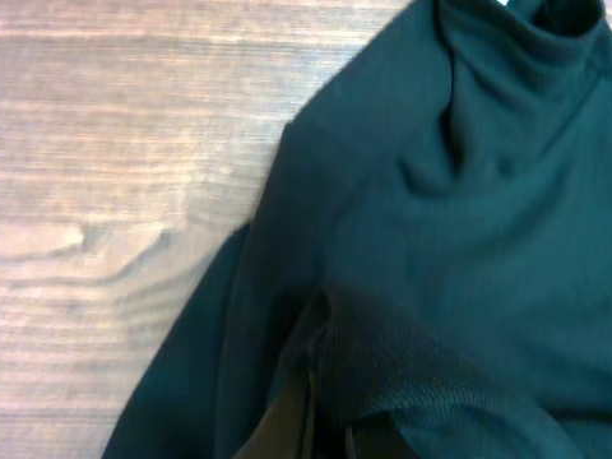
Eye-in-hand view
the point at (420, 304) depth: 7.0in
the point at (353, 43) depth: 7.6in
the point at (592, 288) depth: 7.0in
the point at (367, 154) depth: 7.2in
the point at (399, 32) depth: 7.5in
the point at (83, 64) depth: 7.8in
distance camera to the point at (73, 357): 7.5in
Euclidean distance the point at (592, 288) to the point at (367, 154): 4.6in
